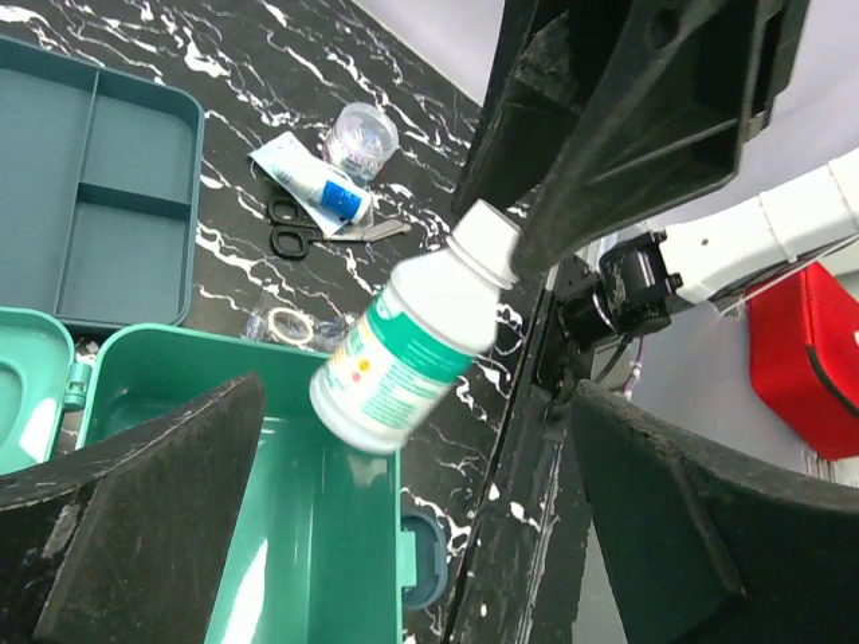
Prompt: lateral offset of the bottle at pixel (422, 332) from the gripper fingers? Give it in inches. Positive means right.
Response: 0.1

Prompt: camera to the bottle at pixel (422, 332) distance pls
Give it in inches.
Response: 7.1

